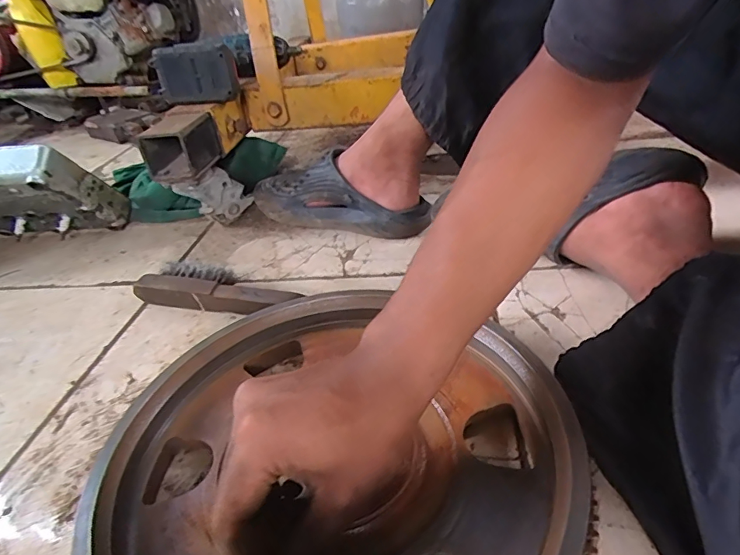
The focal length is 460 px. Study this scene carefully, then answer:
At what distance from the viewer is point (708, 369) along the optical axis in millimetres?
292

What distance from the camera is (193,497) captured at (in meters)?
0.308

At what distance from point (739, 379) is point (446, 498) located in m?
0.185

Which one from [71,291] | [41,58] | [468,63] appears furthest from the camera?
[41,58]

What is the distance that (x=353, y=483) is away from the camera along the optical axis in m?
0.232

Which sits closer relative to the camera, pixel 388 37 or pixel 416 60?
pixel 416 60

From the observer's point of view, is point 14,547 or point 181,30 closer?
point 14,547

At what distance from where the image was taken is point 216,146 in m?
0.671

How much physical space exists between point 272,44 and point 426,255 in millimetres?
564

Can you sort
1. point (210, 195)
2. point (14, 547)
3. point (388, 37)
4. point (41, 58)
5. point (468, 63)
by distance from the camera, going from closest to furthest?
1. point (14, 547)
2. point (468, 63)
3. point (210, 195)
4. point (388, 37)
5. point (41, 58)

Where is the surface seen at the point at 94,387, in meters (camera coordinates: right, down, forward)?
(-0.260, 0.104, 0.436)

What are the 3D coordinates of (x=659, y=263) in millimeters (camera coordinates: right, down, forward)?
(243, -12, 388)

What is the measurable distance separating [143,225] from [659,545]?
0.745 meters

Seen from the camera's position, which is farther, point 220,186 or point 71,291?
point 220,186

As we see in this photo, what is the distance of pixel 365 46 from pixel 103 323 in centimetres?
87.6

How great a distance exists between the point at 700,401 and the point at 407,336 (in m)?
0.181

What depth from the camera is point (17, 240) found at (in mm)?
703

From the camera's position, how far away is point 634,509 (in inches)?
11.40

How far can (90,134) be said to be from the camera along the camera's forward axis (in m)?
1.214

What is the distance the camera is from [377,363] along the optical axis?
10.12 inches

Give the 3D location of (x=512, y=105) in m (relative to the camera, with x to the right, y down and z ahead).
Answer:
(0.099, -0.119, 0.320)

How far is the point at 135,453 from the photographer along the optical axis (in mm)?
324

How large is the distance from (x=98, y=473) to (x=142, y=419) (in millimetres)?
49
